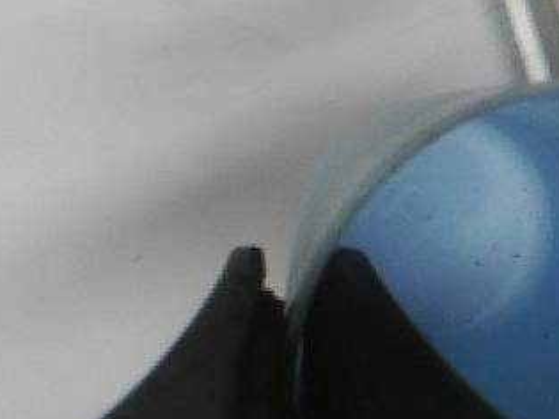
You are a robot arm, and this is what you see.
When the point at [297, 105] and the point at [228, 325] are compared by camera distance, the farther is the point at [297, 105].
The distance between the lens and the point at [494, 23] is 0.242 meters.
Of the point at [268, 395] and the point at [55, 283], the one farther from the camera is the point at [55, 283].
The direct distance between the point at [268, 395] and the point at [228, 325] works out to 0.015 meters.
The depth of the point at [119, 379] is 0.254 meters.
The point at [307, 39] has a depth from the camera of 0.242 meters.
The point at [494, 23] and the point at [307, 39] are 0.053 meters apart.
